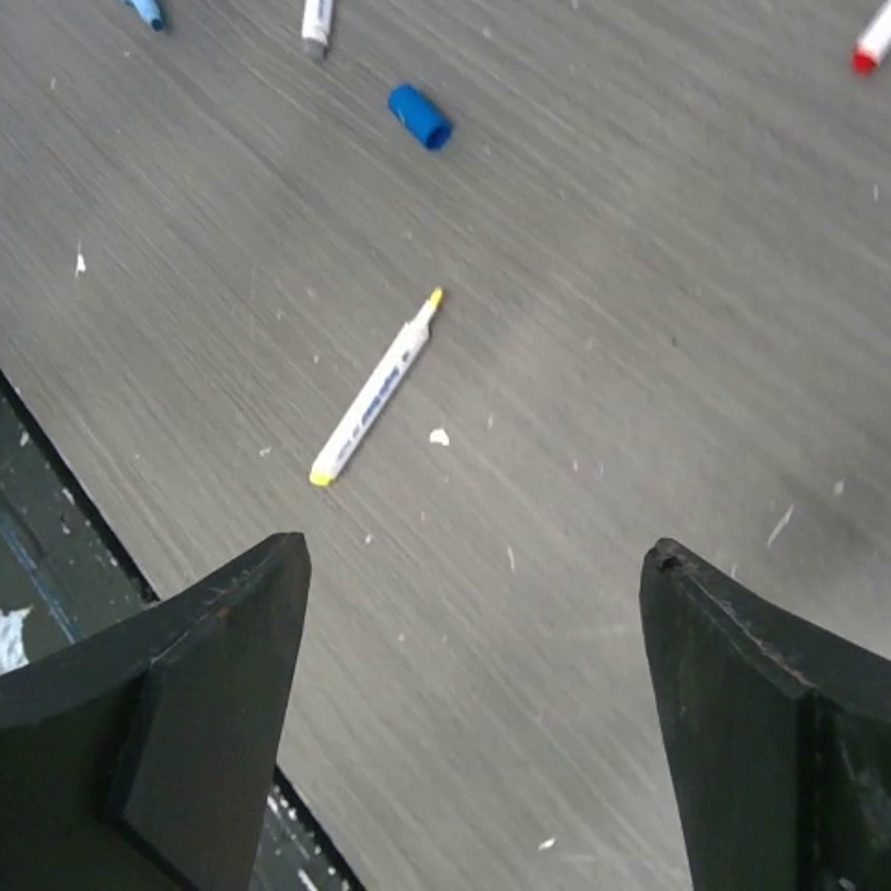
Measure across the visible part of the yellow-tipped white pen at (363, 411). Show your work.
Physical size ≈ 11.4 cm
Endpoints: (315, 485), (442, 291)
Size in the image = sqrt((442 - 315)^2 + (485 - 291)^2) = 232 px
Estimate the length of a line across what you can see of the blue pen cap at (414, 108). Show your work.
Physical size ≈ 3.4 cm
Endpoints: (396, 88), (445, 144)
Size in the image = sqrt((445 - 396)^2 + (144 - 88)^2) = 74 px
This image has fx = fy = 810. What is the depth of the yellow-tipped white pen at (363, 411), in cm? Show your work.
Depth = focal length * physical size / size in the image = 810 * 11.4 / 232 = 39.8 cm
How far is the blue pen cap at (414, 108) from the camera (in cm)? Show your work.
Depth = focal length * physical size / size in the image = 810 * 3.4 / 74 = 37.2 cm
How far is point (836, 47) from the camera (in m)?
0.295
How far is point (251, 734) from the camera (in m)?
0.117
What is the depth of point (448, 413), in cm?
37.1
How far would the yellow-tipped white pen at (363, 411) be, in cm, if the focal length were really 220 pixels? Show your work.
Depth = focal length * physical size / size in the image = 220 * 11.4 / 232 = 10.8 cm
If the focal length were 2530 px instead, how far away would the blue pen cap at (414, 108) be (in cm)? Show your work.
Depth = focal length * physical size / size in the image = 2530 * 3.4 / 74 = 116.2 cm
